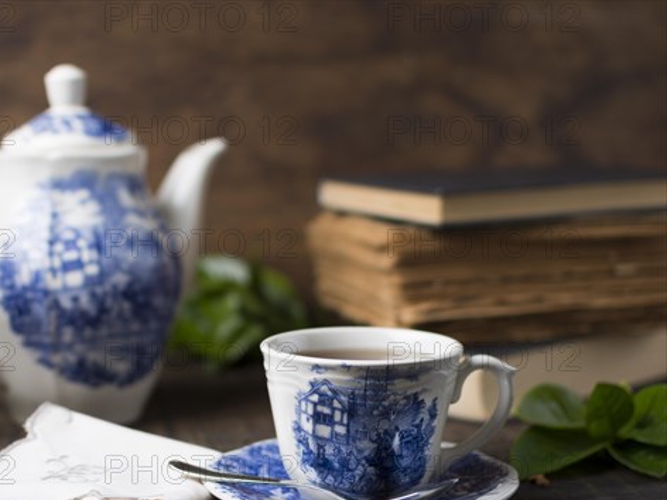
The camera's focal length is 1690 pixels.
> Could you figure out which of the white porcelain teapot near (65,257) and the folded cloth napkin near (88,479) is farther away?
the white porcelain teapot
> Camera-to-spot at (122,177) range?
1007 millimetres
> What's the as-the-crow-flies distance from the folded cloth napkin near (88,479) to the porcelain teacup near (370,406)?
149 millimetres
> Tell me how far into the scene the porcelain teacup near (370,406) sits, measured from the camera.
800 millimetres
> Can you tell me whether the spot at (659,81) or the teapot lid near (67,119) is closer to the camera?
the teapot lid near (67,119)
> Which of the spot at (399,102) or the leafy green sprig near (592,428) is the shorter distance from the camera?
the leafy green sprig near (592,428)
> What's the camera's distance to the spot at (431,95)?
1272 millimetres
